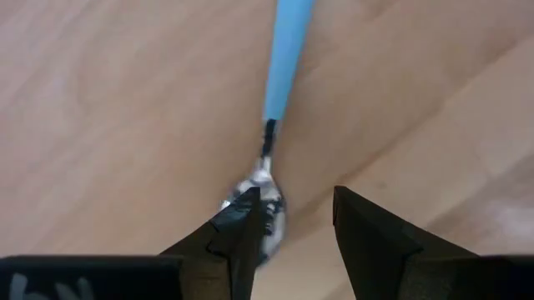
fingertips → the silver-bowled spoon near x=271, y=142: 27 mm
